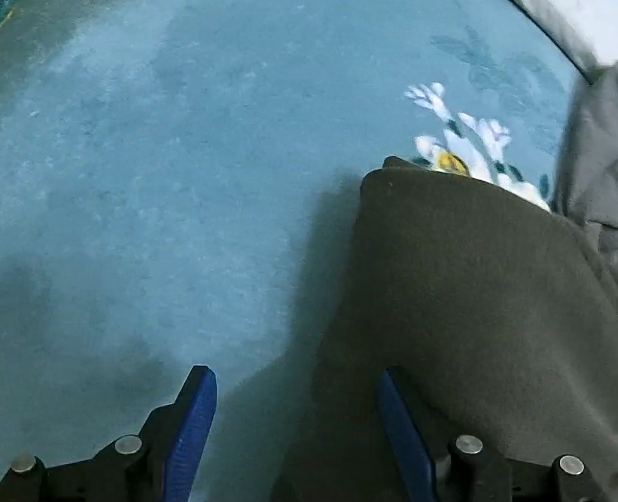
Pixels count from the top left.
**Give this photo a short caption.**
Gripper reaching for dark fabric

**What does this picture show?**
A robot gripper's two fingers are poised over a dark piece of cloth lying on a blue surface with a white flower pattern.

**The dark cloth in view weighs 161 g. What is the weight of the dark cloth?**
161 g

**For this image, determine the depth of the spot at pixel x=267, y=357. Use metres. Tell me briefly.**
0.159m or so.

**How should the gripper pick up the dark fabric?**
Pinch a fold or edge of the cloth gently and lift it slowly.

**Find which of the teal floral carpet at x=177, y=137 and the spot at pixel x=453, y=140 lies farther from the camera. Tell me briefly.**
Looks like the spot at pixel x=453, y=140.

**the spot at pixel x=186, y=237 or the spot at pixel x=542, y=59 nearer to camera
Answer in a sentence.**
The spot at pixel x=186, y=237 is nearer.

